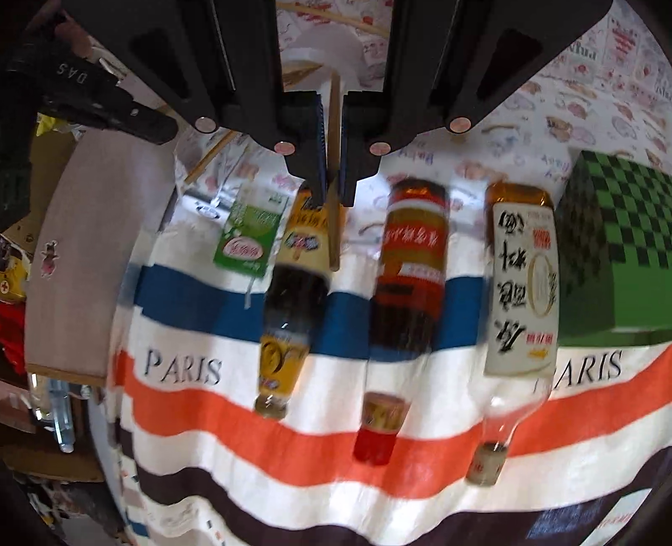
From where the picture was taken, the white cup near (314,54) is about 15.7 cm away.
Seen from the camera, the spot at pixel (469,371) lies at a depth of 18.0 cm.
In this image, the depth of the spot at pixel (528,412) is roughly 12.9 cm.
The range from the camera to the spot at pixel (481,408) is 14.9 cm.
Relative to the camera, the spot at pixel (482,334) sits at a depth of 17.1 cm.
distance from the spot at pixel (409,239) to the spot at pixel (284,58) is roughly 18.7 cm
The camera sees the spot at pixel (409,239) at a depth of 20.4 cm.
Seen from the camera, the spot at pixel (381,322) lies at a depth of 20.3 cm.
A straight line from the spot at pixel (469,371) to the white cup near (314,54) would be 29.0 cm long.
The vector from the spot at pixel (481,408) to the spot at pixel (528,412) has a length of 4.0 cm.
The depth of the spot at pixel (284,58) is 16.0 cm.
